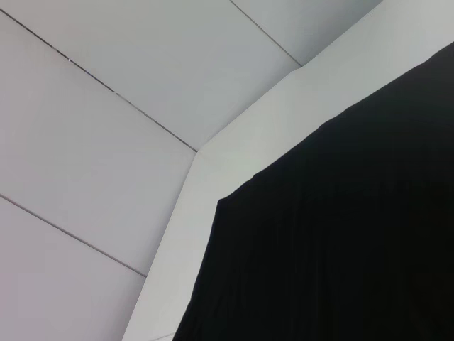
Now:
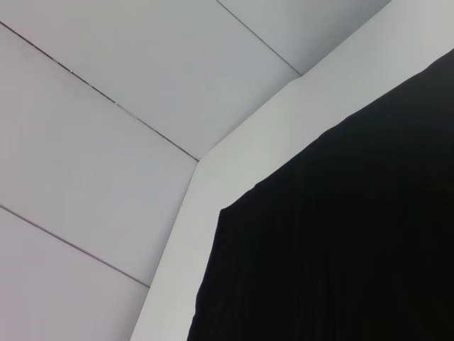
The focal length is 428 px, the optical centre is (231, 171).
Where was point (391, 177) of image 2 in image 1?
[391, 168]
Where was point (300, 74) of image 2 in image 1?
[300, 65]
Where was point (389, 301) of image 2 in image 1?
[385, 292]
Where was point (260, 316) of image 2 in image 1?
[257, 306]
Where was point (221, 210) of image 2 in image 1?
[219, 201]
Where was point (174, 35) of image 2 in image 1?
[173, 24]
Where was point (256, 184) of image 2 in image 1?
[254, 174]
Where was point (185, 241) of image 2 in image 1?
[183, 231]
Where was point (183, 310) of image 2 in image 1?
[180, 300]
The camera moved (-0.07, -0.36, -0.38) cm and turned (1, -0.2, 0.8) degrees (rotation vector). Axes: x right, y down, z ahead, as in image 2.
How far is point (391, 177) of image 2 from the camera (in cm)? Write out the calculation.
Match in image 1: (391, 168)
Lens distortion: small
With the camera's turn undone = (391, 168) rotated by (-1, 0.2, -0.8) degrees = (393, 173)
Shift in y = 173 - 177 = -4 px, too small to triangulate
Estimated depth ≈ 51.3 cm
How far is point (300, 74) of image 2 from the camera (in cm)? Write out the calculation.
Match in image 1: (300, 65)
Lens distortion: small
With the camera's turn undone = (300, 65) rotated by (-1, 0.2, -0.8) degrees = (300, 72)
Shift in y = 72 - 74 = -2 px, too small to triangulate
Estimated depth ≈ 103.9 cm
